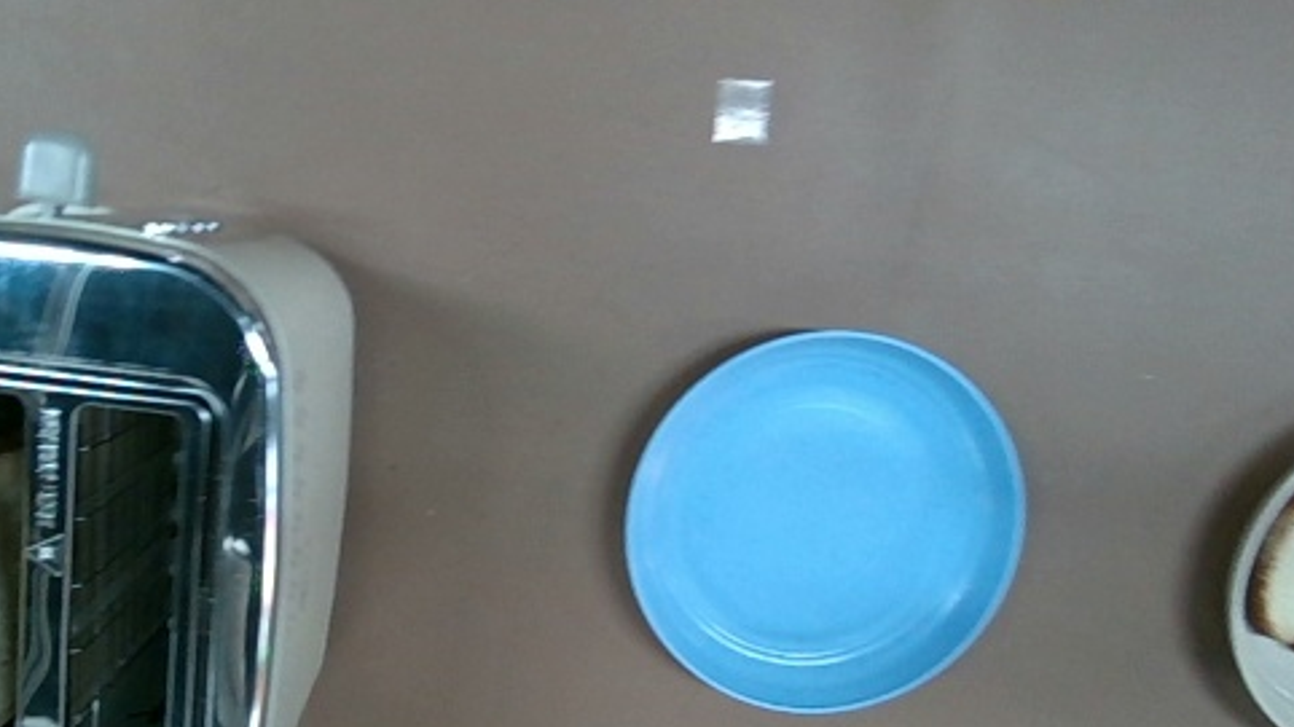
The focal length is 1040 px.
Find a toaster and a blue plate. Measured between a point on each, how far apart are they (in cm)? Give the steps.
Toaster: at (165, 358), depth ~ 33.2 cm
Blue plate: at (828, 505), depth ~ 52.9 cm
Gap across the image ~ 27.9 cm
Depth gap = 52.9 - 33.2 = 19.7 cm
Distance = sqrt(gap across the image**2 + depth gap**2) = sqrt(27.9**2 + 19.7**2) = 34.2 cm
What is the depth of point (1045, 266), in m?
0.51
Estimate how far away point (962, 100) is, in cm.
49.7
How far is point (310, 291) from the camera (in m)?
0.42
